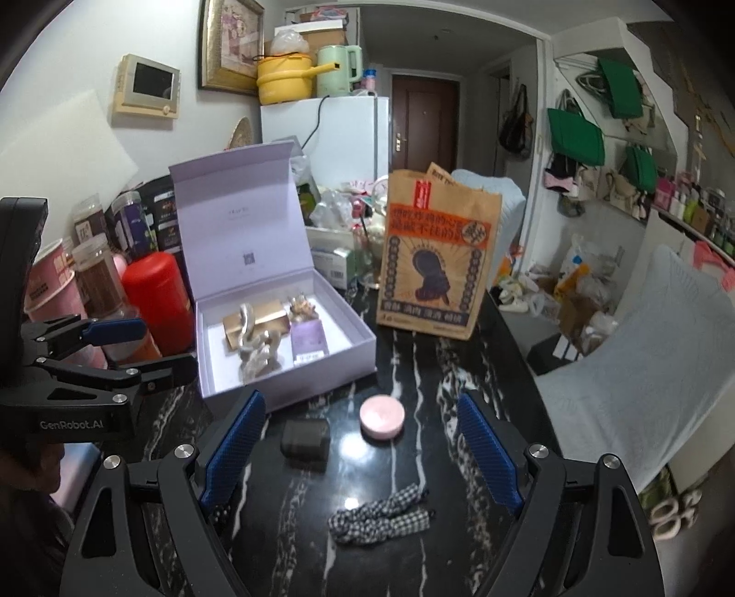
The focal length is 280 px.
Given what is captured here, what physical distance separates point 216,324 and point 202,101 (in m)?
0.74

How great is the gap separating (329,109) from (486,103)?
8.770 ft

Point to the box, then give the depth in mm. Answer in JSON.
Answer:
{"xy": [322, 368], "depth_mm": 326}

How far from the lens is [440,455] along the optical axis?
272 mm

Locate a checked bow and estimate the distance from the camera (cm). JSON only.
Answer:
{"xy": [381, 512], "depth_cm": 20.8}

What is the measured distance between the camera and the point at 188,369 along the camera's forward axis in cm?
14.2

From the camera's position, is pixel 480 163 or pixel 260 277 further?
pixel 480 163

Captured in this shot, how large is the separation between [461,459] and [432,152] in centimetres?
391.2

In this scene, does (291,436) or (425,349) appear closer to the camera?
(291,436)

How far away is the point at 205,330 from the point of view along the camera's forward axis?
41.6 centimetres

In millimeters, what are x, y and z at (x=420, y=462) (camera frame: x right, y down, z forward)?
(62, 158, 268)

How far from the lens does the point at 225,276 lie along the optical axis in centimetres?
43.5

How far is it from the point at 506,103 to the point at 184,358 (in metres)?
3.24

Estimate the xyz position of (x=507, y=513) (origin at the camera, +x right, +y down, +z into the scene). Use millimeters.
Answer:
(148, 203, 206)

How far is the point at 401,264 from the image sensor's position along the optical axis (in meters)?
0.39

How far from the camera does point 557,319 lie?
5.275ft

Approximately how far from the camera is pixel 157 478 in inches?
2.26

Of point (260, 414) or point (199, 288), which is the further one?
point (199, 288)

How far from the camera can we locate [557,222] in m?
1.63
